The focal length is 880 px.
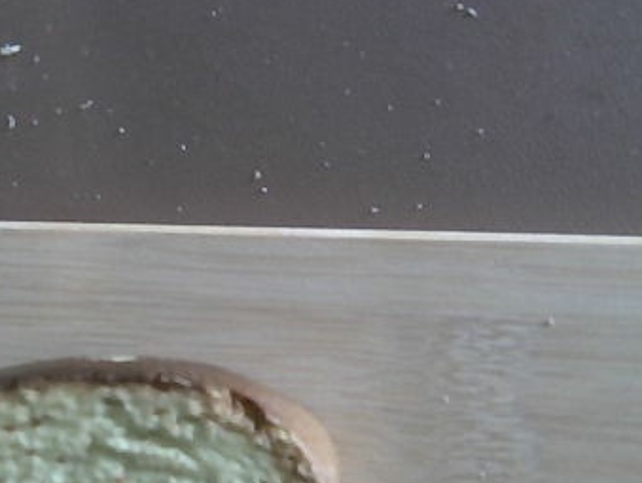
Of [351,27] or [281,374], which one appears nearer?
[281,374]

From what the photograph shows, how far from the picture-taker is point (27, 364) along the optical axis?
161 mm

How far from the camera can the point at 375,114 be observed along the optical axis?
7.83 inches

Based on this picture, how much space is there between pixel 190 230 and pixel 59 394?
0.044m

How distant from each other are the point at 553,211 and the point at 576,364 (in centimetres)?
3.8

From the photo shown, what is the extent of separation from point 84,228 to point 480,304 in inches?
3.23

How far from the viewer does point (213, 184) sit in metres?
0.199

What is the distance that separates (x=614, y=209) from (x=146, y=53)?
0.358 ft

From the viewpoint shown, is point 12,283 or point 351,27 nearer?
point 12,283

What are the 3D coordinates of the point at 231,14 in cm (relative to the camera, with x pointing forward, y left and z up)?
(20.1, 2.0, 5.2)

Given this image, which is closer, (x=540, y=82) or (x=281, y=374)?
(x=281, y=374)

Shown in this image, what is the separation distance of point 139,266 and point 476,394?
0.236 feet

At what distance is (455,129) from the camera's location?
198mm

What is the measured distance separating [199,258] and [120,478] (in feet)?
0.155

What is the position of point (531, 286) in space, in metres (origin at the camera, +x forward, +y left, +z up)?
(0.175, -0.040, -0.009)

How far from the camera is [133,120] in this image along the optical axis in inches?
7.87

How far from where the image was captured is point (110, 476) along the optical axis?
153 mm

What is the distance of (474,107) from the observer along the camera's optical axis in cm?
19.9

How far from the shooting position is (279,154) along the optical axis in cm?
19.9

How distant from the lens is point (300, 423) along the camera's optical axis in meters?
0.161

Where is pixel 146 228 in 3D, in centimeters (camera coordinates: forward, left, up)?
(18.0, 3.6, 0.3)
